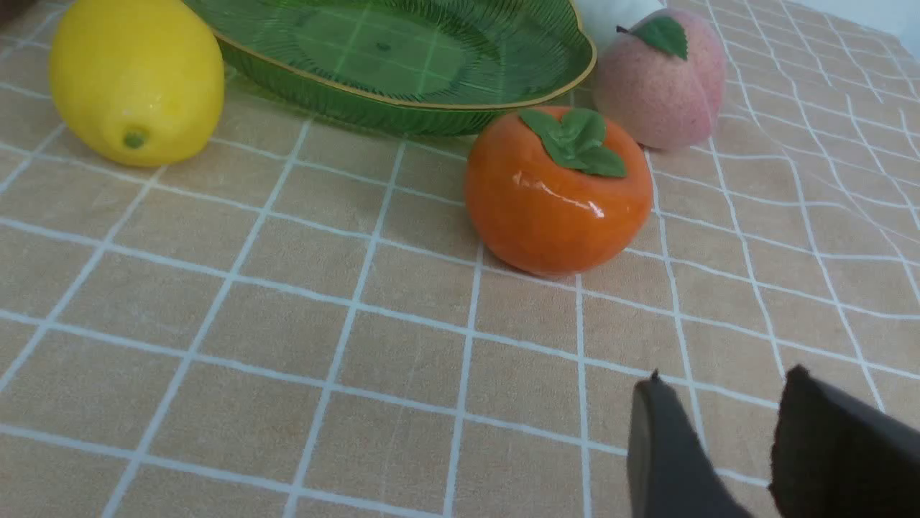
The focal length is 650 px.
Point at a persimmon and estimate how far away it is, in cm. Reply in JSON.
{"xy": [557, 191], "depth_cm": 26.0}
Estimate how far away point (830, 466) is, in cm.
10.1
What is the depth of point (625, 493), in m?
0.234
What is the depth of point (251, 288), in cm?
25.5
